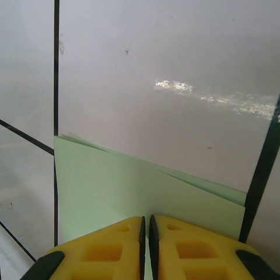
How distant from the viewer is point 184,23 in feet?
0.229

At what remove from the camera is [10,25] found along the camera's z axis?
133mm

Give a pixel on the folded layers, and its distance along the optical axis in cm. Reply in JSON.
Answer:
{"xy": [127, 187], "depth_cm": 9.7}

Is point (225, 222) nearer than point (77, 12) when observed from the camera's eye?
Yes

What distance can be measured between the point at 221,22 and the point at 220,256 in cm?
6.3

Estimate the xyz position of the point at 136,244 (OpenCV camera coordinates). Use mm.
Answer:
(-1, 31, 67)

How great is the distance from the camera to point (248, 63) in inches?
2.40

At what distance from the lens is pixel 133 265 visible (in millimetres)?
58

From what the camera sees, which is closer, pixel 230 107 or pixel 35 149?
pixel 230 107

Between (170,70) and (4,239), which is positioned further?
(4,239)

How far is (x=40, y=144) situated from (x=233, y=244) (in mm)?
116

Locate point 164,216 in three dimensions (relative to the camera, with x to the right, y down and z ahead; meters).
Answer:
(0.009, 0.029, 0.086)

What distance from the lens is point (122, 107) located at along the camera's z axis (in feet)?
0.301

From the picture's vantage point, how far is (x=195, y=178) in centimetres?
7.7

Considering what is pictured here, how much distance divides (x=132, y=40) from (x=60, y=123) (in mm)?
60

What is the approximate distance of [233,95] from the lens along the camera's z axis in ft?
0.213

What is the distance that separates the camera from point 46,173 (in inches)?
5.50

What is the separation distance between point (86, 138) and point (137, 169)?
33mm
